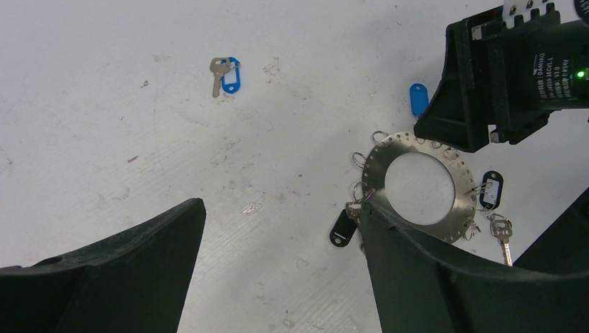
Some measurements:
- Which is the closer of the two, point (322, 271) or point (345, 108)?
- Point (322, 271).
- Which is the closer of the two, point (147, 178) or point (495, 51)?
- Point (495, 51).
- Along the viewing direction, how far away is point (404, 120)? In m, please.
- 0.381 m.
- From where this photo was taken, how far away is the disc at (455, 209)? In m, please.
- 0.354 m.
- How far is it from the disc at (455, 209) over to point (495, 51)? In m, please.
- 0.199 m.
